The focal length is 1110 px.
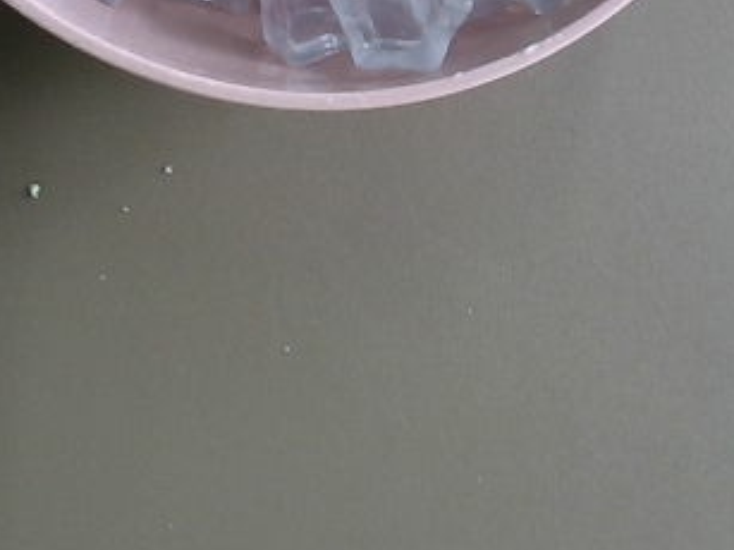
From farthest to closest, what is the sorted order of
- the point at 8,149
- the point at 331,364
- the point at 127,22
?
the point at 331,364 > the point at 8,149 > the point at 127,22

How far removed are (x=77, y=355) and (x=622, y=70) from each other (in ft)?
0.584

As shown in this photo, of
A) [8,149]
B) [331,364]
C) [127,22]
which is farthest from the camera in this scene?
[331,364]

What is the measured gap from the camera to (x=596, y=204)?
329 mm

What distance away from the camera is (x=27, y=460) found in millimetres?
317

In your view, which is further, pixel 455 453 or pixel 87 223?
pixel 455 453

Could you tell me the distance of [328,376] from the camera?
325mm

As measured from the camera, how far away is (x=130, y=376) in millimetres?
317

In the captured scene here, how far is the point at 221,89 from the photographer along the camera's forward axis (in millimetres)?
213

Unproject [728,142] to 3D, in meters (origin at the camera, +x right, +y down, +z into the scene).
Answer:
(0.107, -0.040, 0.332)

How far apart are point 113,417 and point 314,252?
75 millimetres

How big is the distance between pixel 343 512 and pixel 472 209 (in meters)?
0.098

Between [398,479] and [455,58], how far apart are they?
14.8cm

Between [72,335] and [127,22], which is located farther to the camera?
[72,335]

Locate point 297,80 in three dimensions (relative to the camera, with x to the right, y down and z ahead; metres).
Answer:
(-0.015, -0.041, 0.231)

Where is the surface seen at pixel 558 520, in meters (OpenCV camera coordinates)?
(0.058, 0.074, 0.342)

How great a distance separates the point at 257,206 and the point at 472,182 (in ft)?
0.207

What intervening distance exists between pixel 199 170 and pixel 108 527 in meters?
0.107

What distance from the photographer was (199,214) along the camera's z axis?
0.313 m

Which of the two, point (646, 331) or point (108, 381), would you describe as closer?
point (108, 381)

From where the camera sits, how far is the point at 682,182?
0.332 metres

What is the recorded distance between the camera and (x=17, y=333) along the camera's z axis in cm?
31.1

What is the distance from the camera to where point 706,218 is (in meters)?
0.334
